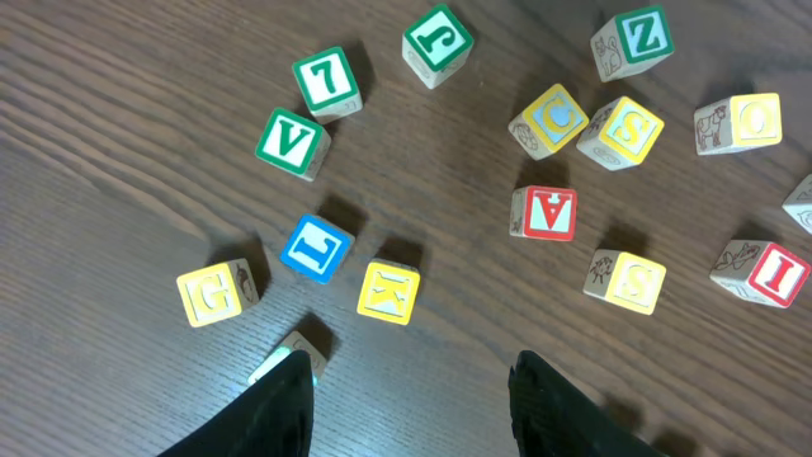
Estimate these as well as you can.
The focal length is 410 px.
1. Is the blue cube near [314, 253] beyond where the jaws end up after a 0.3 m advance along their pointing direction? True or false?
false
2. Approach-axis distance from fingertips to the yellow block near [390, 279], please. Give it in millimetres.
124 mm
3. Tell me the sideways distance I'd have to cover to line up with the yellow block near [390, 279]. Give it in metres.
0.010 m left
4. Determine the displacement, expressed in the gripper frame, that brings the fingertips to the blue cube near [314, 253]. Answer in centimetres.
5.2 cm left / 4.1 cm down / 12.9 cm forward
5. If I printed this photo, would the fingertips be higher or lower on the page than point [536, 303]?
lower
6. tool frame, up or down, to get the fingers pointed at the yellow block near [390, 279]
down
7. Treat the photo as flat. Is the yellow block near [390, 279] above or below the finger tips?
above
